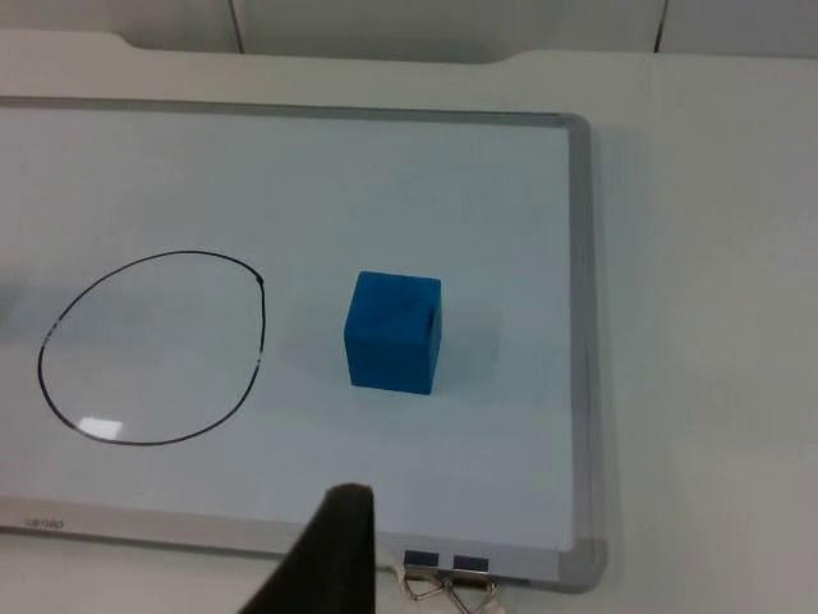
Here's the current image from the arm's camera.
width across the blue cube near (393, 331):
56 mm
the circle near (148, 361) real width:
144 mm
